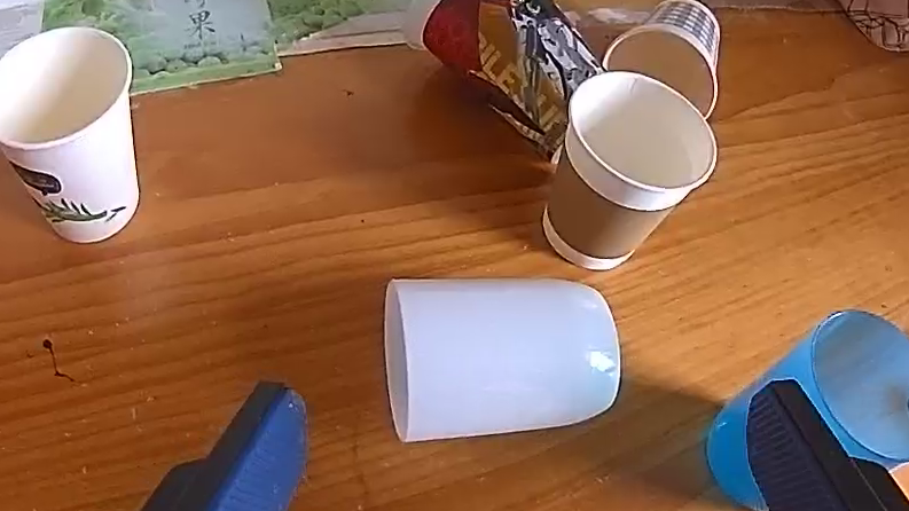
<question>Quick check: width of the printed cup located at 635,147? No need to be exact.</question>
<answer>~6 centimetres</answer>
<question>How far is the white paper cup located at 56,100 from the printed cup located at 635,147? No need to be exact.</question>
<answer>~28 centimetres</answer>
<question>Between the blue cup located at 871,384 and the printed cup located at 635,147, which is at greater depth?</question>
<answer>the printed cup</answer>
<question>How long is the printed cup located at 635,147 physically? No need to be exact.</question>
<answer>~10 centimetres</answer>
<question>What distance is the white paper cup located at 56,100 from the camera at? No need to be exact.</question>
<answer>~28 centimetres</answer>
